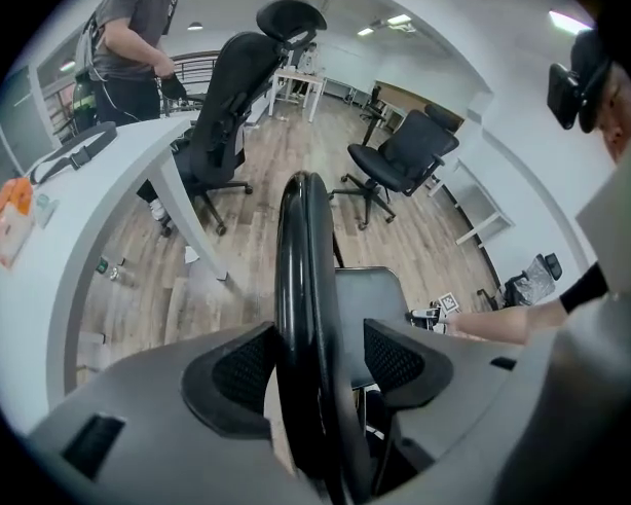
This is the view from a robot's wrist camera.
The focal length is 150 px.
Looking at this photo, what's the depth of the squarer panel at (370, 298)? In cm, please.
52

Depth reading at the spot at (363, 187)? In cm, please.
133

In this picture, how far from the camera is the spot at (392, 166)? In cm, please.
117

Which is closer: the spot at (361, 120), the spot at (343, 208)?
spot at (343, 208)

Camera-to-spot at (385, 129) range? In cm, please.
372

